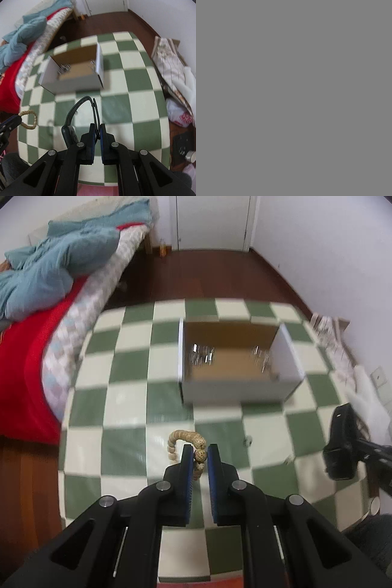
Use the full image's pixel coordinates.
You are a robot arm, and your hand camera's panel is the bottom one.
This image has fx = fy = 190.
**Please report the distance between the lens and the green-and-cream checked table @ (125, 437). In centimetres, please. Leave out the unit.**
26.7

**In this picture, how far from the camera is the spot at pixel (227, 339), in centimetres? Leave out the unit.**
32.9

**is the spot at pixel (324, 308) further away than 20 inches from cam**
yes

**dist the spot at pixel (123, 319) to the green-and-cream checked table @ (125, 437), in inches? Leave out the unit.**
11.4

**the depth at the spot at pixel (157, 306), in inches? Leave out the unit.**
16.5

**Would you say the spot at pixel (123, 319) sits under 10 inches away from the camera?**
no

